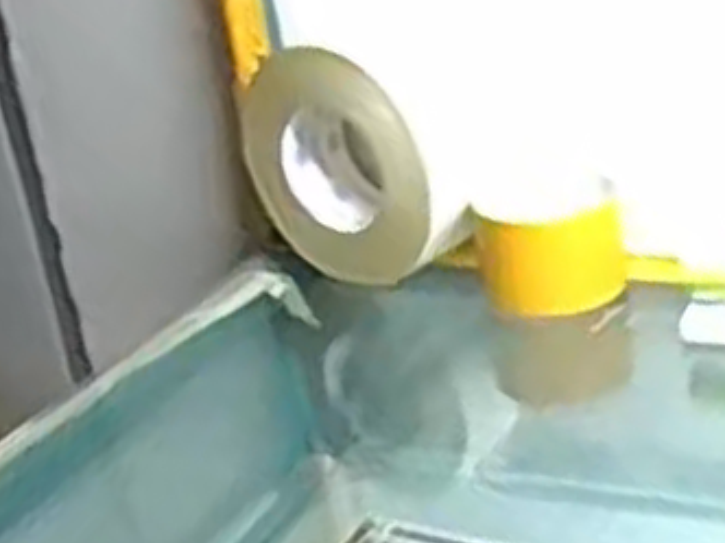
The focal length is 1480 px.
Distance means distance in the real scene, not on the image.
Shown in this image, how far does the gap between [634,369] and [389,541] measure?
11.71 inches

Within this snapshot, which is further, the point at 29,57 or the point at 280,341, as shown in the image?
the point at 29,57

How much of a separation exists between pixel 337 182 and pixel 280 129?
5.0 cm

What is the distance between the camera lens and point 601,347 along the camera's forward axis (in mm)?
866

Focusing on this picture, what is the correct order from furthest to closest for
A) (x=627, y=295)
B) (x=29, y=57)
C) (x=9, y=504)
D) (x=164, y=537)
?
1. (x=29, y=57)
2. (x=164, y=537)
3. (x=627, y=295)
4. (x=9, y=504)

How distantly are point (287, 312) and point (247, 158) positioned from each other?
10.4cm

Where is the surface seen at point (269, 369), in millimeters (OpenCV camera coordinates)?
(-60, 64, 968)

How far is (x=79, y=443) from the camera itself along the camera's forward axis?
0.801 meters

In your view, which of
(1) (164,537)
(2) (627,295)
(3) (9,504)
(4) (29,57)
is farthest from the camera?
(4) (29,57)

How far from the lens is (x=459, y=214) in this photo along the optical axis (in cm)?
82.9

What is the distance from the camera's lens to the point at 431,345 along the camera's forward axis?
106.4 cm

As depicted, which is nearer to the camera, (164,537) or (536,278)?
(536,278)

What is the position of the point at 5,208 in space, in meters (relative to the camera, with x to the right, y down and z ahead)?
(-0.300, -0.053, 1.282)

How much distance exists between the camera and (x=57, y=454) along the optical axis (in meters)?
0.785

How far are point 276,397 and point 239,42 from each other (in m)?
0.244

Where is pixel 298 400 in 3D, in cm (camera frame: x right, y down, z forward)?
(-4.4, 8.8, 101.5)

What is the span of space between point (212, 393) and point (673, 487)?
293 mm

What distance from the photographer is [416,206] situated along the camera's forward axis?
0.820 meters

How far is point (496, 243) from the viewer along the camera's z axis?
2.673 feet

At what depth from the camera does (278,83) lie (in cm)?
87.4

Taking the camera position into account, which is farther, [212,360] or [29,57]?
[29,57]

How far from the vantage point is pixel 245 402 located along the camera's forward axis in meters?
0.961

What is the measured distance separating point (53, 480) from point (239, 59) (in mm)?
269
